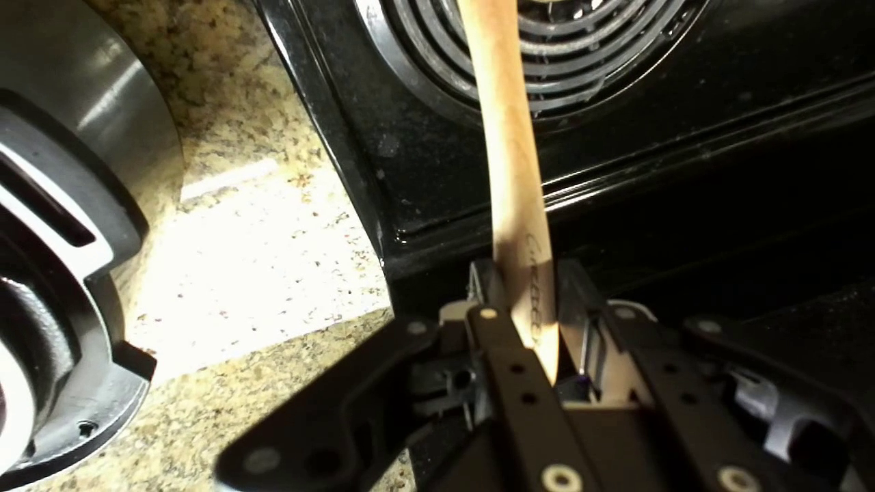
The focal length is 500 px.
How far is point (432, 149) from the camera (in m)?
0.34
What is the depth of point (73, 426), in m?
0.25
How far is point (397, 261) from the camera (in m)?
0.38
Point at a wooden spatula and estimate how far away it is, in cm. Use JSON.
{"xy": [521, 234], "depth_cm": 16.0}
